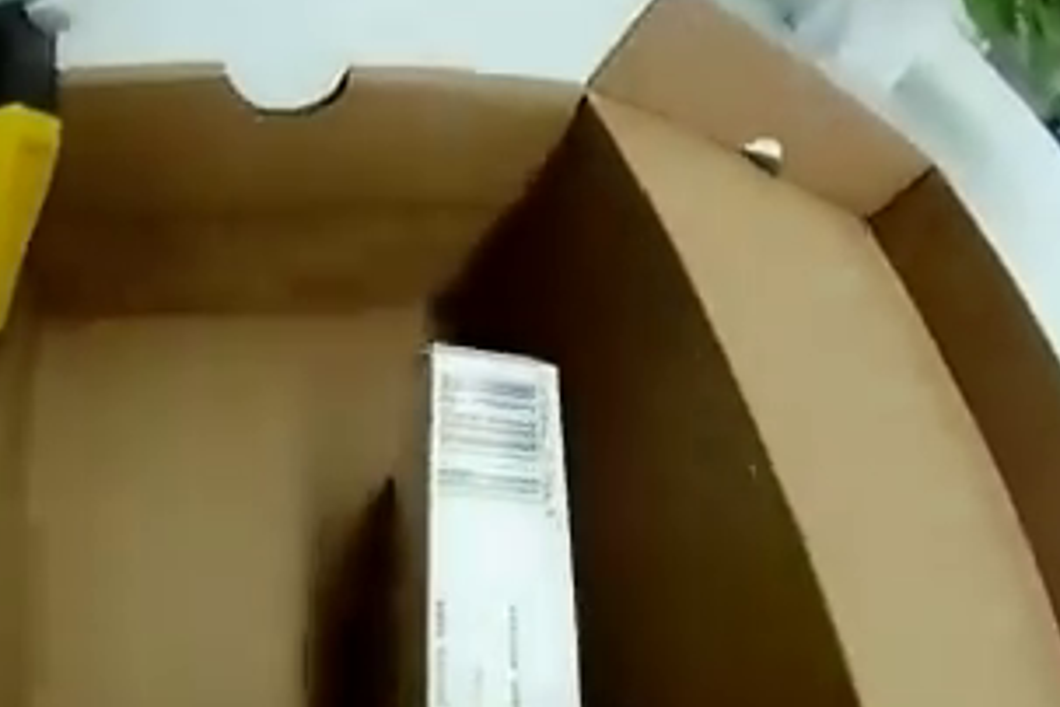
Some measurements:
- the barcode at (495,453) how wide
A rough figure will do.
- About 2 centimetres, judging by the image.
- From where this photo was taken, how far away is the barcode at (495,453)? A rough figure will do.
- 14 centimetres or so.
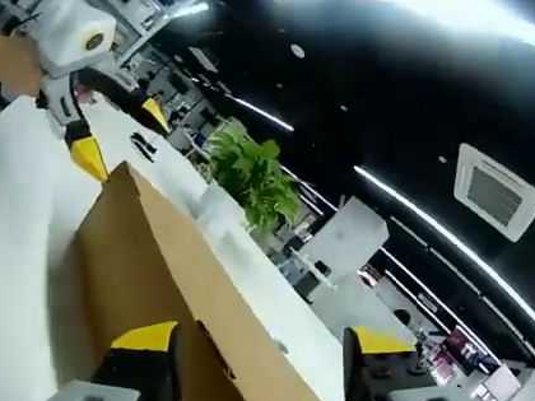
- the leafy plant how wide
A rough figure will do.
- About 18 centimetres, judging by the image.
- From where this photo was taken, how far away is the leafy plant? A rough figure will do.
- 75 centimetres or so.
